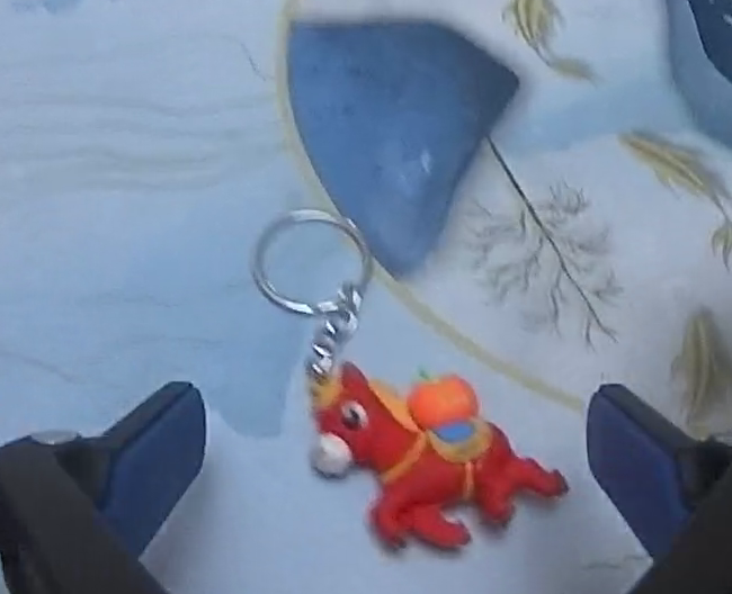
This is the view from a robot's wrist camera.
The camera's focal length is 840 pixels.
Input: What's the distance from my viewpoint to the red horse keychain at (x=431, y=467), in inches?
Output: Somewhere near 6.8 inches.
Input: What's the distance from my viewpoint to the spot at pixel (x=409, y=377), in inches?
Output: Somewhere near 7.6 inches.
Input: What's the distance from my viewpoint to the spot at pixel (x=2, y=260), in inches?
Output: Somewhere near 7.7 inches.
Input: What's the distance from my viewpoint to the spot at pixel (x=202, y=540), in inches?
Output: Somewhere near 6.7 inches.
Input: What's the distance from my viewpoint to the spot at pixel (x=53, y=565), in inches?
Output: Somewhere near 2.9 inches.
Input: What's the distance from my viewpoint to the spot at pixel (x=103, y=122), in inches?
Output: Somewhere near 8.6 inches.
